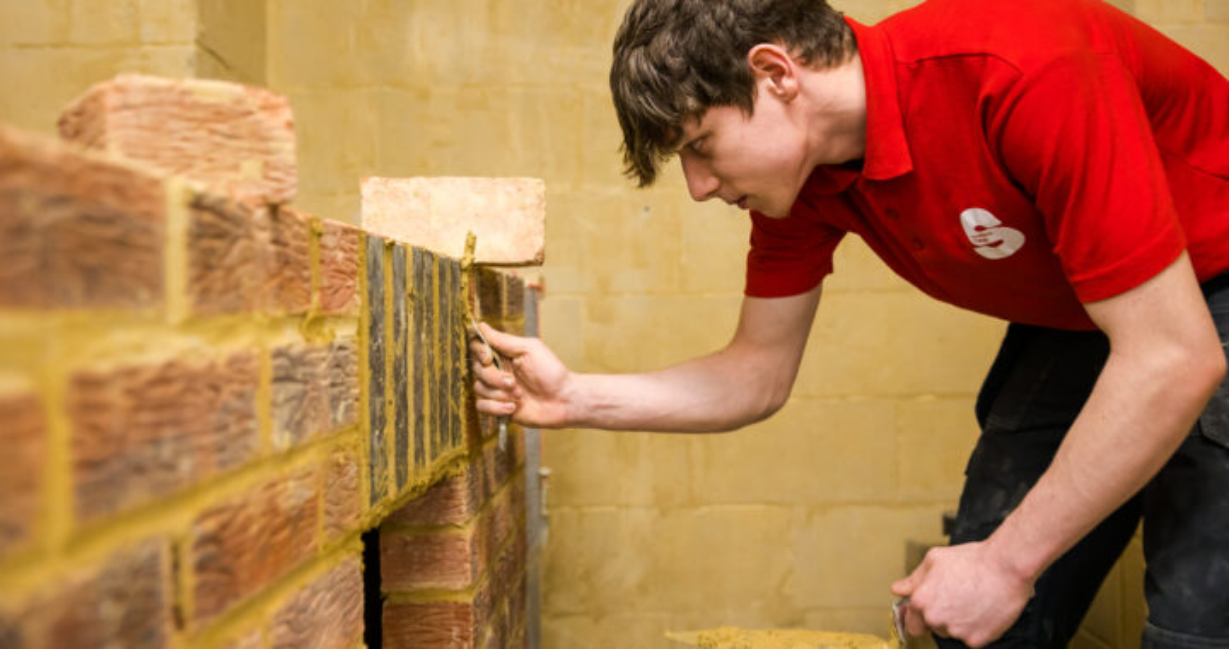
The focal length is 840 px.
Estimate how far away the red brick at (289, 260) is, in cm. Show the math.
Edges: (289, 208), (290, 314)
True span: about 9.7 cm
Span in the image = sqrt((290 - 289)^2 + (314 - 208)^2) = 106 px
Depth = focal length * true span / span in the image = 840 * 9.7 / 106 = 76.9 cm
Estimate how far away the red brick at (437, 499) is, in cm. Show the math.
Edges: (386, 525), (479, 466)
True span: about 18.8 cm
Span in the image = sqrt((479 - 386)^2 + (525 - 466)^2) = 110 px
Depth = focal length * true span / span in the image = 840 * 18.8 / 110 = 143.6 cm
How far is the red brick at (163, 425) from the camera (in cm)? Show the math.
Edges: (71, 435), (258, 435)
True span: about 12.3 cm
Span in the image = 258 - 71 = 187 px
Depth = focal length * true span / span in the image = 840 * 12.3 / 187 = 55.3 cm
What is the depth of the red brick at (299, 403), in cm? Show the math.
Edges: (294, 342), (296, 445)
True span: about 9.8 cm
Span in the image = sqrt((296 - 294)^2 + (445 - 342)^2) = 103 px
Depth = focal length * true span / span in the image = 840 * 9.8 / 103 = 79.9 cm
